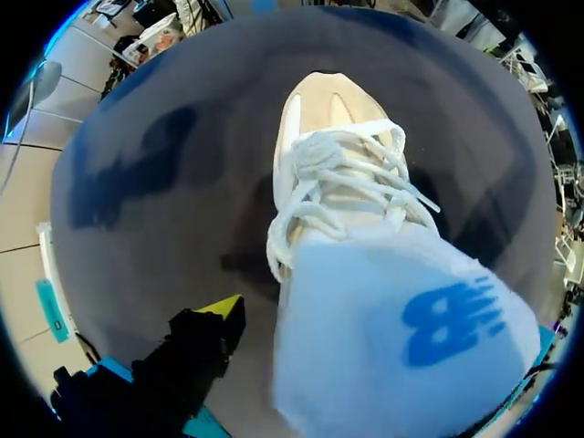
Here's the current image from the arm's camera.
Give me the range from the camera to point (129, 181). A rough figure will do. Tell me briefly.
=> Maybe 8 inches.
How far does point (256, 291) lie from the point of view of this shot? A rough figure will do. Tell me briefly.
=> Depth: 7 inches.
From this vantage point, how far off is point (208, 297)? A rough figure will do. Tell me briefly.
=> That's 7 inches.
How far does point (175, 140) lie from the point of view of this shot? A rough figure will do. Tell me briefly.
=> Point (175, 140) sits about 7 inches away.
